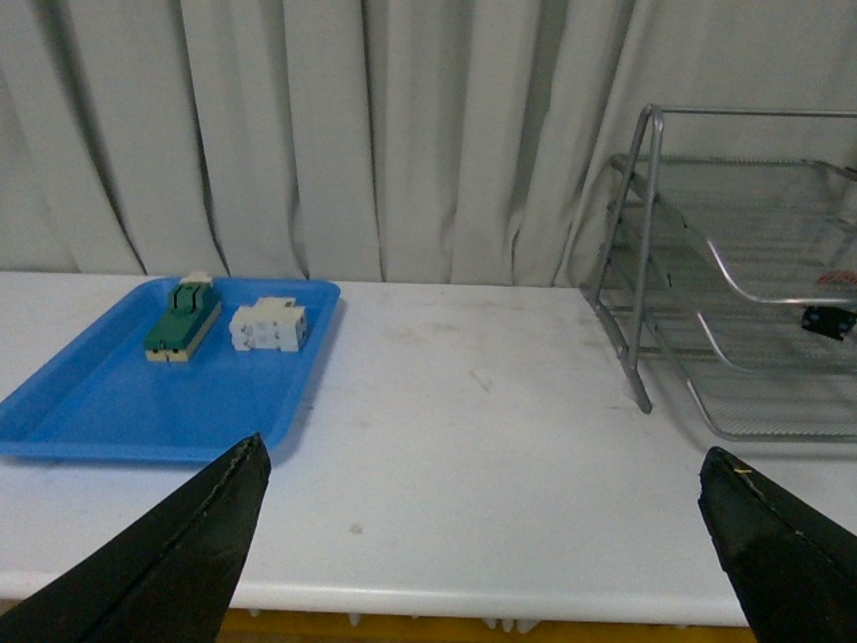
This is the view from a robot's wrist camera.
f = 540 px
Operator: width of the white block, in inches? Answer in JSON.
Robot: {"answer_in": 3.3}
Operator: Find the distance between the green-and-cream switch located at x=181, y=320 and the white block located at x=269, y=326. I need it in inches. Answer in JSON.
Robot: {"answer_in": 4.1}
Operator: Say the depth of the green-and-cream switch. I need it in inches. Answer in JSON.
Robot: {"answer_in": 24.0}
